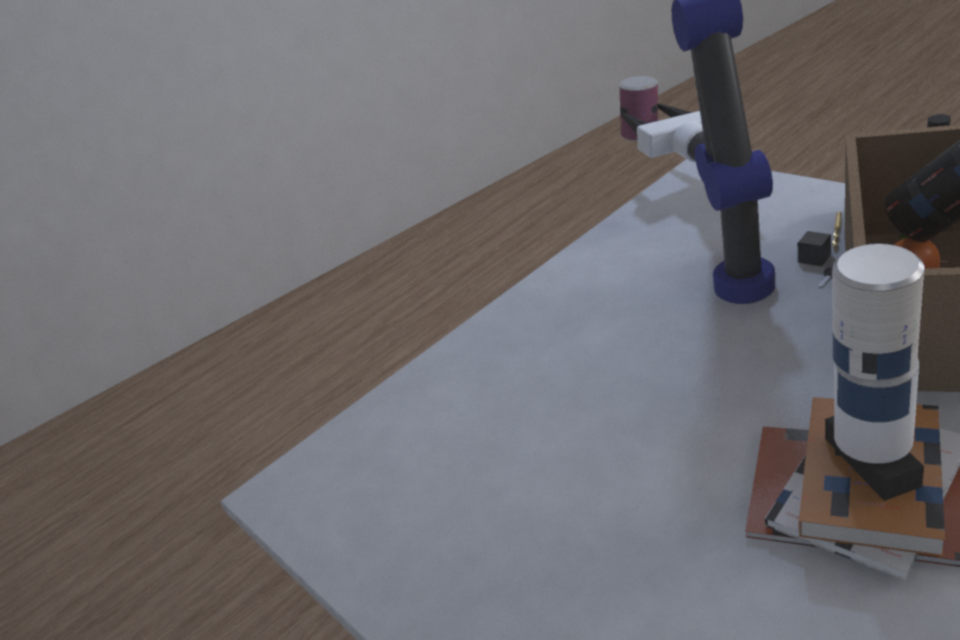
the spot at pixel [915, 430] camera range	3 feet.
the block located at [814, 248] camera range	4 feet.
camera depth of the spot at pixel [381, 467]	4 feet.
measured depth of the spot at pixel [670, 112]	5 feet.
